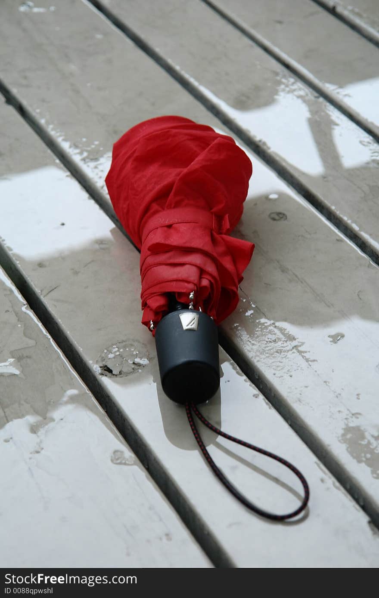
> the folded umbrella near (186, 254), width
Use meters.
0.084 m.
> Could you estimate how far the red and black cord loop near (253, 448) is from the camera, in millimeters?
657 mm.
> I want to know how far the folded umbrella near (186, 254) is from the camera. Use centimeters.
71.8 cm.
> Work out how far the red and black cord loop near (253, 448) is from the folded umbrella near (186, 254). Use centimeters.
15.2 cm.
